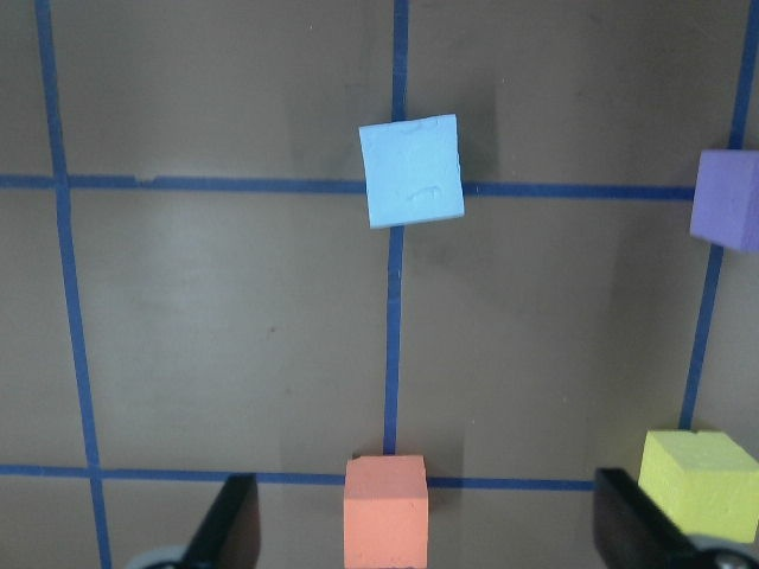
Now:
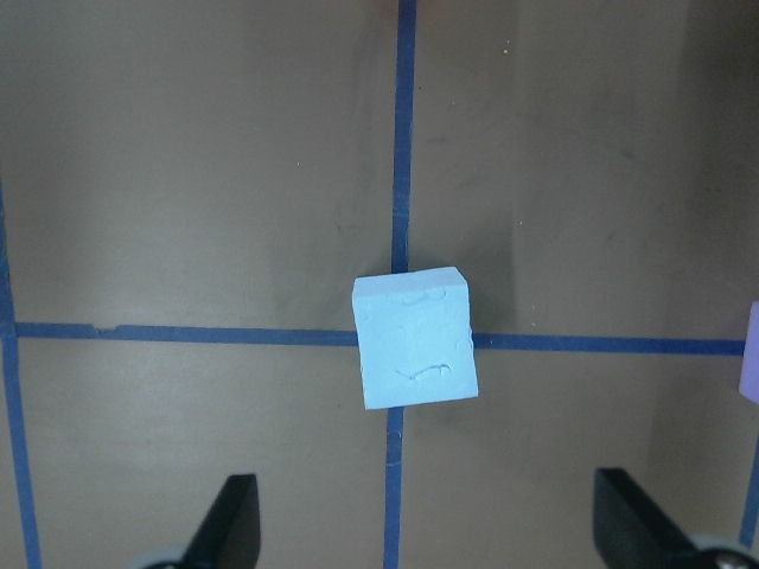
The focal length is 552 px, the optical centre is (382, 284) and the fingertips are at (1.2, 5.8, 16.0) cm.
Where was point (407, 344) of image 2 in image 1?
[405, 168]
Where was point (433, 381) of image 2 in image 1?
[427, 201]
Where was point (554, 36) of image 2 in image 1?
out of view
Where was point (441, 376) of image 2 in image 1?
[434, 197]
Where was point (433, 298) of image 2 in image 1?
[427, 127]
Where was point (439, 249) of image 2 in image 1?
[432, 104]
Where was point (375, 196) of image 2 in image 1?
[377, 56]
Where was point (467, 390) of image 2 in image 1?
[456, 209]
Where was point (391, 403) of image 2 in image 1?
[392, 222]
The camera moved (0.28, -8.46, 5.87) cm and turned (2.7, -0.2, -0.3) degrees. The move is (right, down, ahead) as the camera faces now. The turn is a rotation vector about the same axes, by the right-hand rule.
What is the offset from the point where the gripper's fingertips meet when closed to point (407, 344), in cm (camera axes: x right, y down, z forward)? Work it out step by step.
Same point in image 1: (405, 168)
Lens distortion: small
With the camera's turn undone = (405, 168) rotated by (-2.7, 0.2, 0.3) degrees = (407, 195)
Parallax in y = 195 − 344 = -149 px
Pixels from centre = 195 − 284 = -89 px
Depth = (focal length × move down − pixels from centre × move ahead) ÷ parallax = (552 × (-8.46) − (-89) × 5.87) ÷ (-149) = (-4669.92 − (-522.43)) ÷ (-149) = -4147.49 ÷ (-149) = 27.8 cm
Right of the camera = (x − centre x) × depth ÷ focal length = (407 − 382) × 27.8 ÷ 552 = 1.3 cm
Down from the camera = (y − centre y) × depth ÷ focal length = (344 − 284) × 27.8 ÷ 552 = 3.0 cm
Offset = (right, down, depth) − fingertips = (1.3, 3.0, 27.8) − (1.2, 5.8, 16.0) = (0.1, -2.8, 11.8) cm
If I closed now, would that point be between the fingertips? no
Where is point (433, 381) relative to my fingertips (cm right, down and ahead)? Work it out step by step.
Same point in image 1: (427, 201)
Lens distortion: small
With the camera's turn undone = (427, 201) rotated by (-2.7, 0.2, 0.3) degrees = (429, 228)
Parallax in y = 228 − 381 = -153 px
Pixels from centre = 228 − 284 = -56 px
Depth = (focal length × move down − pixels from centre × move ahead) ÷ parallax = (552 × (-8.46) − (-56) × 5.87) ÷ (-153) = (-4669.92 − (-328.72)) ÷ (-153) = -4341.2 ÷ (-153) = 28.4 cm
Right of the camera = (x − centre x) × depth ÷ focal length = (433 − 382) × 28.4 ÷ 552 = 2.6 cm
Down from the camera = (y − centre y) × depth ÷ focal length = (381 − 284) × 28.4 ÷ 552 = 5.0 cm
Offset = (right, down, depth) − fingertips = (2.6, 5.0, 28.4) − (1.2, 5.8, 16.0) = (1.4, -0.8, 12.4) cm
If I closed now, would that point be between the fingertips? no
